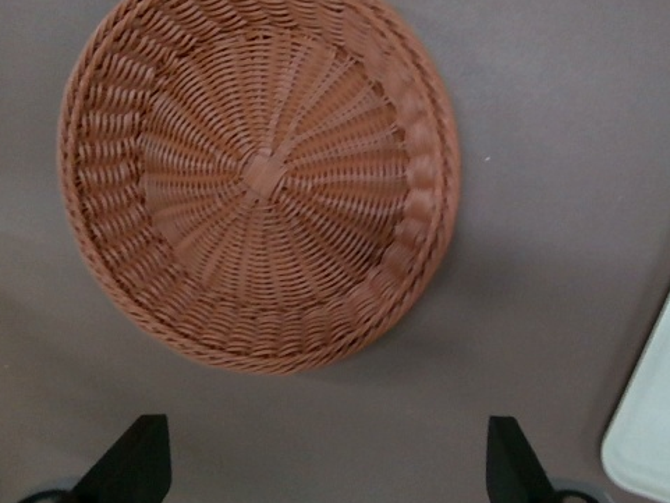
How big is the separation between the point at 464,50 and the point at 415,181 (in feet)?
0.329

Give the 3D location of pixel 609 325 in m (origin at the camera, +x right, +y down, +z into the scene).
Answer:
(0.208, 0.056, 0.395)

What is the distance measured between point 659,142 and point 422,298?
8.06 inches

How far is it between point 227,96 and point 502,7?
211 millimetres

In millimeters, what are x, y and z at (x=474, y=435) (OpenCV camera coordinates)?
(115, 152, 438)

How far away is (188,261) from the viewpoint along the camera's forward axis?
450 mm

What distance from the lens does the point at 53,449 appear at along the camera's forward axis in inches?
21.33

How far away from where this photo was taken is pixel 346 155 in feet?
1.324

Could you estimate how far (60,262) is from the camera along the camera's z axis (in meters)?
0.497

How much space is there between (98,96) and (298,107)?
0.478 ft

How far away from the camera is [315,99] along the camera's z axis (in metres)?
0.403

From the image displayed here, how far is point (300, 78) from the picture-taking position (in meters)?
0.403

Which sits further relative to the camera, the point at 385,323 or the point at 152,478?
the point at 385,323

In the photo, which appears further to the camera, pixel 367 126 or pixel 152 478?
pixel 367 126

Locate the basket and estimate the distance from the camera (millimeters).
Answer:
(258, 159), 422 millimeters

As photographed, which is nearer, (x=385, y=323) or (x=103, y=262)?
(x=385, y=323)

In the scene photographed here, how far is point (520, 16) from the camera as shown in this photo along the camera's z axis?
368mm

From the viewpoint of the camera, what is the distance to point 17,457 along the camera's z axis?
55.4 cm
